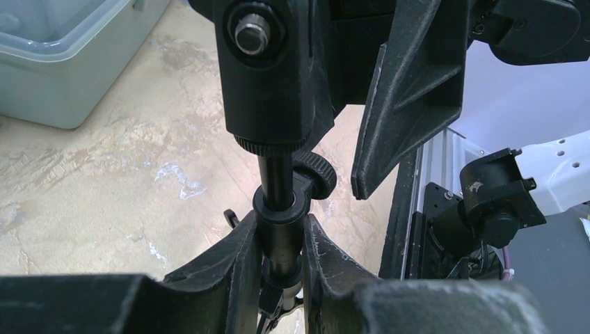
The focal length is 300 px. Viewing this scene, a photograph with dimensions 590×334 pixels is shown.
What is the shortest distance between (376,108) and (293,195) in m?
0.045

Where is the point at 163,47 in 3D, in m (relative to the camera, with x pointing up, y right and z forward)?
(0.196, -0.219, 0.483)

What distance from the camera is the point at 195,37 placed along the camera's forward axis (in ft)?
1.739

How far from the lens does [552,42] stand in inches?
7.32

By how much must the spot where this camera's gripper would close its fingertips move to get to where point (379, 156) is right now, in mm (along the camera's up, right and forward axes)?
(29, 38, -33)

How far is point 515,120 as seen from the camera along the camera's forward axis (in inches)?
22.45

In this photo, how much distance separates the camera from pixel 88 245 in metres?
0.277

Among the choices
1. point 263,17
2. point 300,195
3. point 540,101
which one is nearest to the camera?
point 263,17

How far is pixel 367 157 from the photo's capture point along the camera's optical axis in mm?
110

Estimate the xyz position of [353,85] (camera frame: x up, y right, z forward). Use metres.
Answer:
(0.048, 0.032, 0.173)

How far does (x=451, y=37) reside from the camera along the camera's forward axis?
0.432 ft

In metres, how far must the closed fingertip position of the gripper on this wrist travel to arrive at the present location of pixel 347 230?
0.260

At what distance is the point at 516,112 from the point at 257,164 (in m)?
0.502

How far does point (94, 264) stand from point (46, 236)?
0.051 metres

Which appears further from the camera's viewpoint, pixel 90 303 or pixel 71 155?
pixel 71 155

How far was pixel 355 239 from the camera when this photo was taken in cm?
38.7

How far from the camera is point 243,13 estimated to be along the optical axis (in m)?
0.069

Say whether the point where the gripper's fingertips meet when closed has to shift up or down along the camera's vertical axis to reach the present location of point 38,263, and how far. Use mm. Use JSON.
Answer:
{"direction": "down", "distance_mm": 57}

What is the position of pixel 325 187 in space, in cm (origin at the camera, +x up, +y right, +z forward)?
(-0.9, 1.2, 13.4)

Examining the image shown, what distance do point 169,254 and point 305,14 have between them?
11.32 inches

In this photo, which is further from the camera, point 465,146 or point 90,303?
point 465,146

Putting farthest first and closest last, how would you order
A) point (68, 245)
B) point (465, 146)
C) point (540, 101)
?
point (465, 146) → point (540, 101) → point (68, 245)

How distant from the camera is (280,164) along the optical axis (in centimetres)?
9.7

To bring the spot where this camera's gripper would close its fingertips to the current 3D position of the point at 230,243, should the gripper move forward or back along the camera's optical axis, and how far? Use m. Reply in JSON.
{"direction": "back", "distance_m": 0.049}

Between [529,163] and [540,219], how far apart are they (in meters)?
0.062

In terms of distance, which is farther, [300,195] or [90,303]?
[300,195]

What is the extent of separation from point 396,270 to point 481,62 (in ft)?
1.320
